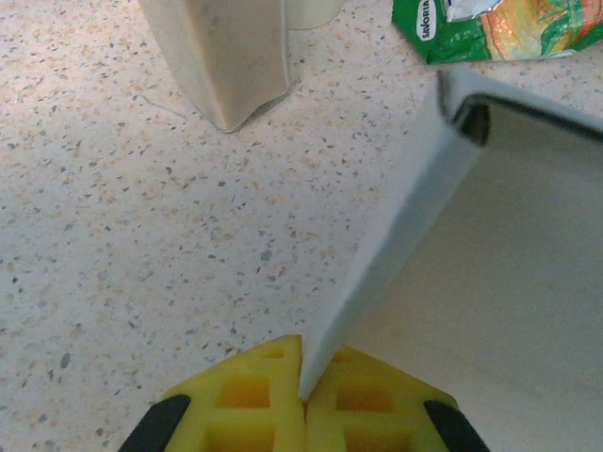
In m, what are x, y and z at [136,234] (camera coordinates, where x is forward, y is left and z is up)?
(0.155, 0.070, -0.004)

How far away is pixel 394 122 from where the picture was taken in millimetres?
174

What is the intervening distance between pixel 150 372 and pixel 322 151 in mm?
116

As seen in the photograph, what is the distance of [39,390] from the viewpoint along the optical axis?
13.4 centimetres

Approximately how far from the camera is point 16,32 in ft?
0.64

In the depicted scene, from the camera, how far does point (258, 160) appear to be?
0.17 meters

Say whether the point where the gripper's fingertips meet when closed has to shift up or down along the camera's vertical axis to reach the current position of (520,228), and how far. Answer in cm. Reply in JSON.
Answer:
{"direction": "up", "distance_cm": 3.4}

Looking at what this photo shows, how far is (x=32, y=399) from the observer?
0.436ft

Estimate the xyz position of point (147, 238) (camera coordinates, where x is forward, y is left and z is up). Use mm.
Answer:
(154, 65, -6)

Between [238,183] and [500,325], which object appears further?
[238,183]

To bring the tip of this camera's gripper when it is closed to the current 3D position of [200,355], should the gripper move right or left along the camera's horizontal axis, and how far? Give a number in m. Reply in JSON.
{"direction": "left", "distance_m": 0.039}

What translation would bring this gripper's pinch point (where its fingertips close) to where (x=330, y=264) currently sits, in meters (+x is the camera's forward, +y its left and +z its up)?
(0.057, -0.010, 0.018)

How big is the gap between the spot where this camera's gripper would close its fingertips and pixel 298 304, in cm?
5.1

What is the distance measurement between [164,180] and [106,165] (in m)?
0.03

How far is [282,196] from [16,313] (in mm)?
116

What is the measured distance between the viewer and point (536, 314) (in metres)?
0.09

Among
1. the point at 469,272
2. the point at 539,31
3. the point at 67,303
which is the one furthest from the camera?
the point at 539,31

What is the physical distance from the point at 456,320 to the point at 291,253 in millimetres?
75

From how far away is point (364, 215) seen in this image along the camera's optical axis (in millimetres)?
158

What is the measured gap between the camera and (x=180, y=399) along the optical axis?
6.3 cm

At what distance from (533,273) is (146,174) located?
0.15m

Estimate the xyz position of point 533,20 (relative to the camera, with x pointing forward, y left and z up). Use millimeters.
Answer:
(171, -110, 97)

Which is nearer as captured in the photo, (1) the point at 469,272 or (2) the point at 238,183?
(1) the point at 469,272

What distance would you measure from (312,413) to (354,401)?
0.01m

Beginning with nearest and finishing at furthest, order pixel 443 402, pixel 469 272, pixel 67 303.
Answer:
pixel 443 402
pixel 469 272
pixel 67 303

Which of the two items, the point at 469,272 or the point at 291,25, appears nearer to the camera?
the point at 469,272

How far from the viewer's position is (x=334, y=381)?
2.74 inches
